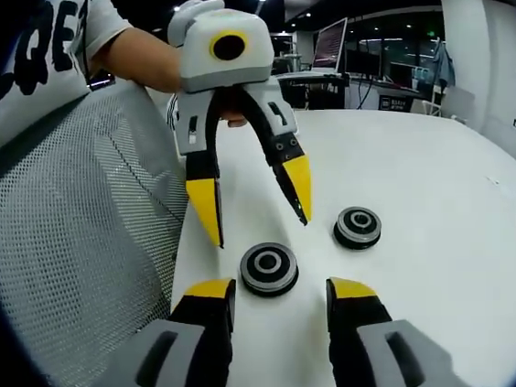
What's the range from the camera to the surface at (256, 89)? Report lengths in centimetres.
The camera is 14.7 centimetres from the surface at (256, 89).
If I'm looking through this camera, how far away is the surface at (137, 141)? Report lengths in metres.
I'd estimate 0.199 metres.
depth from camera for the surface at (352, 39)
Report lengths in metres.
Roughly 2.751 metres.
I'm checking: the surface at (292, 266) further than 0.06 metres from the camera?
yes
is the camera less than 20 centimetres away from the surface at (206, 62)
yes
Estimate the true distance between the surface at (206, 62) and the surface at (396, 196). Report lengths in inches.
roughly 9.8 inches
